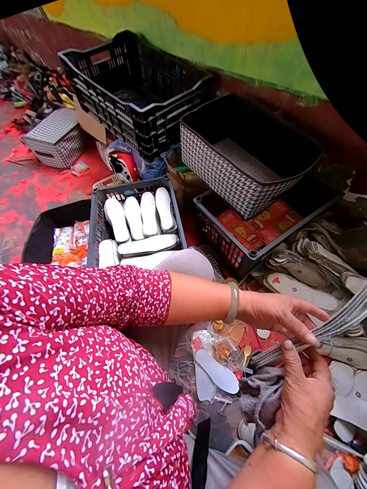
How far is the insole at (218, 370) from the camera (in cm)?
66.5
